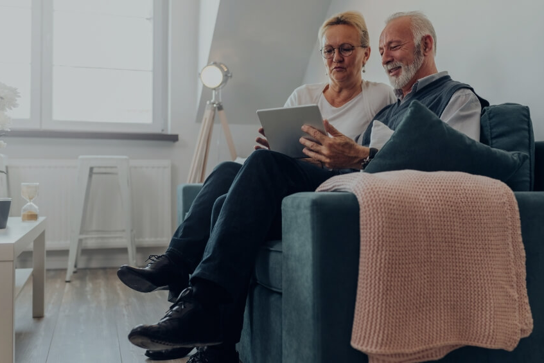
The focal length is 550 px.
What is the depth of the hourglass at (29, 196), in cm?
254.3
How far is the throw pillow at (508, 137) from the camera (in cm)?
161.5
